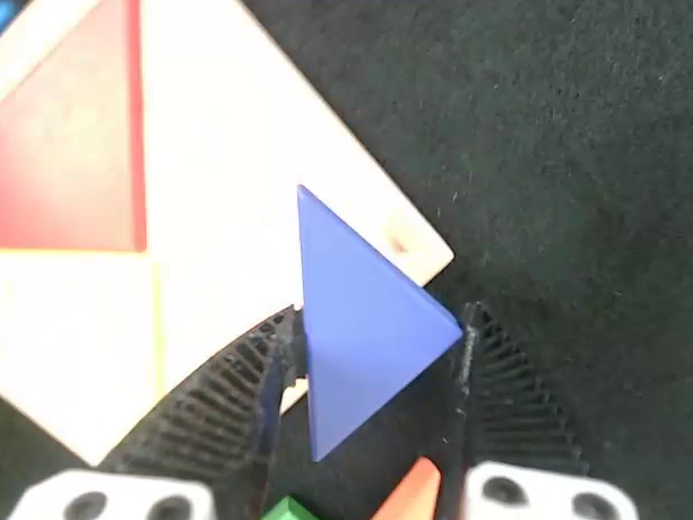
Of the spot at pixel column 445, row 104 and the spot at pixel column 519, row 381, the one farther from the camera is the spot at pixel column 445, row 104.
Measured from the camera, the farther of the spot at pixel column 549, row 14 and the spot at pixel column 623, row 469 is the spot at pixel column 623, row 469.
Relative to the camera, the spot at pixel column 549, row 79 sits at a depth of 6 inches.
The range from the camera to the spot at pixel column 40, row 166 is 5 inches.
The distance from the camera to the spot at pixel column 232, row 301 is 6 inches.
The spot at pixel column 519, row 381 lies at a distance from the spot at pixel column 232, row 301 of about 3 inches.
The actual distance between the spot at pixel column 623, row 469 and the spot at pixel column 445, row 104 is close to 5 inches.
